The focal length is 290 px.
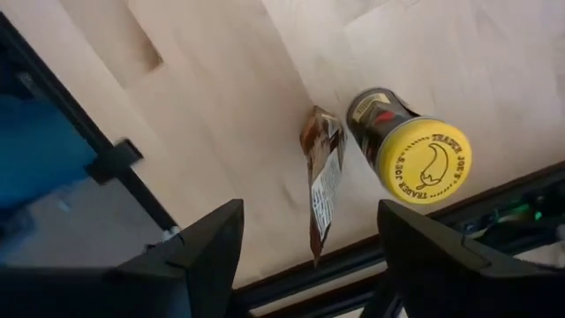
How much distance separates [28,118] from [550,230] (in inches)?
29.47

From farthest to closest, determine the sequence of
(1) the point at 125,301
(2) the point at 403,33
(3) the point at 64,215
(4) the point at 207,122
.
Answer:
(3) the point at 64,215 → (4) the point at 207,122 → (2) the point at 403,33 → (1) the point at 125,301

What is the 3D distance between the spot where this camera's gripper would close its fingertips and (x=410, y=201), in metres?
0.076

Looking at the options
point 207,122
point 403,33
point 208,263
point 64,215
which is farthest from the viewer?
point 64,215

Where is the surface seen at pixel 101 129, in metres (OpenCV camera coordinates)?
(-0.169, -0.028, 0.260)

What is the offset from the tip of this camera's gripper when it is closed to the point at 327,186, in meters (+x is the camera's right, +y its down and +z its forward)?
(0.016, -0.002, 0.072)

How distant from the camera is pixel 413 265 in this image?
80 mm

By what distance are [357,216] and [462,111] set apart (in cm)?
13.5

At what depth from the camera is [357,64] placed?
0.232 m

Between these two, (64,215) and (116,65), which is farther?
(64,215)

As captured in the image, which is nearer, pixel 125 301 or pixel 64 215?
pixel 125 301

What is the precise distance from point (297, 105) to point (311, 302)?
0.719ft

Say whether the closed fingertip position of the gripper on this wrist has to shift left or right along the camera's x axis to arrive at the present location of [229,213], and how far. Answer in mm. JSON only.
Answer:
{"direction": "left", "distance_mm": 28}

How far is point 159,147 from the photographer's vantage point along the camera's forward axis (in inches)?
10.46

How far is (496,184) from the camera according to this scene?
0.889 ft

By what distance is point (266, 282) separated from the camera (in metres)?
0.320

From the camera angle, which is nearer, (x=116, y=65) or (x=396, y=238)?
(x=396, y=238)

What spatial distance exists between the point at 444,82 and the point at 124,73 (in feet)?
0.879

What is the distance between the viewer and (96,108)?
0.828 feet

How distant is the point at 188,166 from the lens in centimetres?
27.3

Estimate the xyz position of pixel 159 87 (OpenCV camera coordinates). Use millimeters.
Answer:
(-108, -62, 244)

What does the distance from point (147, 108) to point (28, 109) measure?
41.3 centimetres

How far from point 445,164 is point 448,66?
12.3 cm

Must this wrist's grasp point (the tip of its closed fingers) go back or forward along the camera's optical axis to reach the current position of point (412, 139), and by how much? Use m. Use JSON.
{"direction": "forward", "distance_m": 0.036}

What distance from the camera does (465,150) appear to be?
14.7 centimetres

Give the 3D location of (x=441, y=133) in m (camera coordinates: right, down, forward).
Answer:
(0.079, -0.013, 0.144)

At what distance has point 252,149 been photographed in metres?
0.264
